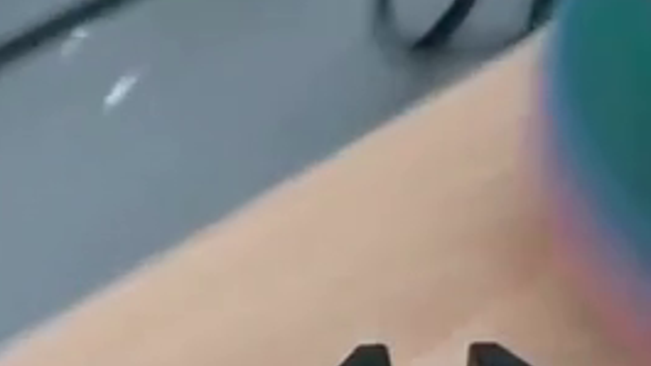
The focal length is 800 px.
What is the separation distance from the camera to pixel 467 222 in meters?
0.267

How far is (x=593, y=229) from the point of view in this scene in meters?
0.179

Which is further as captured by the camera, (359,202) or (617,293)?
(359,202)

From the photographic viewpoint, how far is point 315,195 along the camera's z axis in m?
0.276

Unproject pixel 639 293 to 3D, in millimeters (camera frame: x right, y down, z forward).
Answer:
(72, 25, 176)

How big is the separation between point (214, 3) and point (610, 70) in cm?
161.7

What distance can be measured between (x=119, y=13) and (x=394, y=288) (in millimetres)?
1572

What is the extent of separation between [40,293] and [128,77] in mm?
479

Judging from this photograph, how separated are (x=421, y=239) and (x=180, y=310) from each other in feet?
0.268

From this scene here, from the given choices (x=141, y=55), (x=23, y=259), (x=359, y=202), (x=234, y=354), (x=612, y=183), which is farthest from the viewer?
(x=141, y=55)

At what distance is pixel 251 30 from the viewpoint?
167.1 centimetres

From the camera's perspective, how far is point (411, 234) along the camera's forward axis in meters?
0.265

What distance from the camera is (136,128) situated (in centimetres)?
154.3

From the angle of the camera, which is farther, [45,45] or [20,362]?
[45,45]

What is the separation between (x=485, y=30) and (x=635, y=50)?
1.537 metres

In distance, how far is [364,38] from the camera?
1644 millimetres

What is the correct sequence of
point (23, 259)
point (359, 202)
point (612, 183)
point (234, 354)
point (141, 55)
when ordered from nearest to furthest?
point (612, 183), point (234, 354), point (359, 202), point (23, 259), point (141, 55)

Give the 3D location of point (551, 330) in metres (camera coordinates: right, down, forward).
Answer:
(0.071, 0.046, 0.244)

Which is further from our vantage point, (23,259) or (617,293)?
(23,259)

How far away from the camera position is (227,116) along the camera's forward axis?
5.081ft

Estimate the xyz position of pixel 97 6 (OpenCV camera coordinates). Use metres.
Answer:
(-0.475, -0.366, 1.723)

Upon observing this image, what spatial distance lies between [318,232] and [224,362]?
0.054 m

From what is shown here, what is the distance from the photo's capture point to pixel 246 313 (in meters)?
0.252
